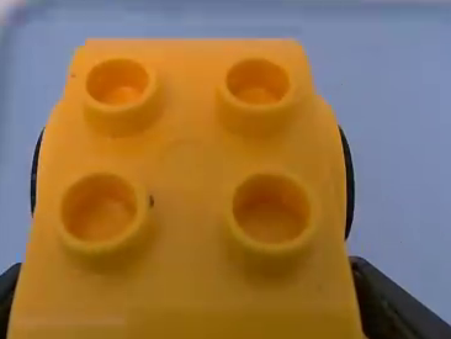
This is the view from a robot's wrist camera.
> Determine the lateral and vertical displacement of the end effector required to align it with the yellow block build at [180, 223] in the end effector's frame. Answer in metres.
0.001 m left, then 0.028 m up
